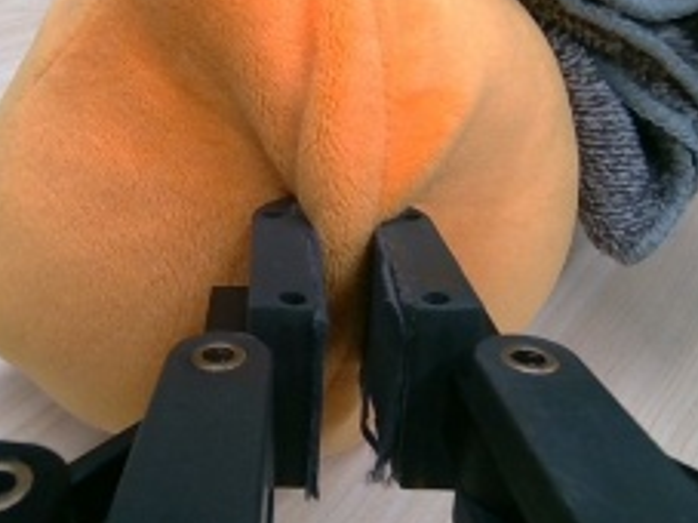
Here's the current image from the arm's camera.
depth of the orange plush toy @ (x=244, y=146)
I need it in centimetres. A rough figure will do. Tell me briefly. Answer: In camera coordinates, the orange plush toy @ (x=244, y=146) has a depth of 10 cm.
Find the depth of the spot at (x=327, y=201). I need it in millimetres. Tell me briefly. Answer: The range from the camera to the spot at (x=327, y=201) is 96 mm.
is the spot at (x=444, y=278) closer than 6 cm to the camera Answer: nope
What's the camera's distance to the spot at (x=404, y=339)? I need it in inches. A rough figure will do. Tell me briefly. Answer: The camera is separated from the spot at (x=404, y=339) by 3 in.
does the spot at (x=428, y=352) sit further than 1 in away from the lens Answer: yep
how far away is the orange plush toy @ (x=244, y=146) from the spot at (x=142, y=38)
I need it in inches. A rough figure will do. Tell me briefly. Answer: As the crow flies, the spot at (x=142, y=38) to the orange plush toy @ (x=244, y=146) is 1 in.
